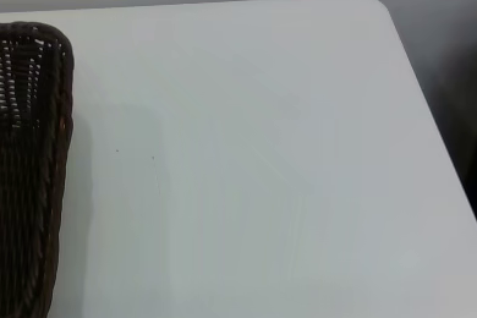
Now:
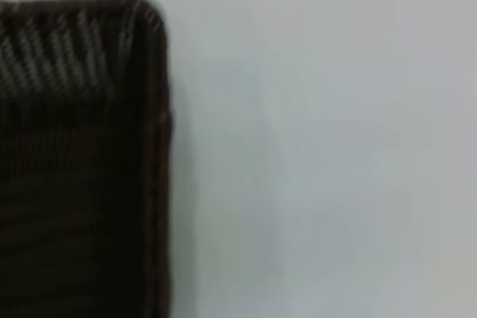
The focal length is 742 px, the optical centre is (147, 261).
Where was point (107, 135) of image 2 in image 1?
[11, 156]
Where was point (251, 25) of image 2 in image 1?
[153, 76]
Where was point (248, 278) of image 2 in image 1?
[135, 287]
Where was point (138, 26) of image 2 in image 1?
[47, 53]
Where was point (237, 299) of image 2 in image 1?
[123, 305]
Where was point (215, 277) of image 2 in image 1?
[104, 285]
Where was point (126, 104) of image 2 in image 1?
[32, 131]
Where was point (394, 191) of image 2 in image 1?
[272, 221]
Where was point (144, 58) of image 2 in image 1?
[52, 82]
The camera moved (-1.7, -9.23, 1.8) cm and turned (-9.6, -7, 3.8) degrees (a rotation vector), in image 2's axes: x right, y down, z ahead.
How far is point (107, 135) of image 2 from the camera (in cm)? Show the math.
Same point in image 1: (11, 156)
Lens distortion: small
Without the rotation = (11, 156) rotated by (9.6, 7, -3.8) degrees = (89, 34)
Shift in y = 34 - 135 = -101 px
Pixels from centre = 34 - 261 = -227 px
Depth = (focal length · move down - pixels from centre · move ahead) / shift = (742 · (-9.23) - (-227) · 1.8) / (-101) = (-6848.66 - (-408.6)) / (-101) = -6440.06 / (-101) = 63.8 cm
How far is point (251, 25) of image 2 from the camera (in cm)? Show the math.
Same point in image 1: (153, 76)
Lens distortion: small
Without the rotation = (153, 76) rotated by (9.6, 7, -3.8) degrees = (230, -68)
Shift in y = -68 - 25 = -93 px
Pixels from centre = -68 - 261 = -329 px
Depth = (focal length · move down - pixels from centre · move ahead) / shift = (742 · (-9.23) - (-329) · 1.8) / (-93) = (-6848.66 - (-592.2)) / (-93) = -6256.46 / (-93) = 67.3 cm
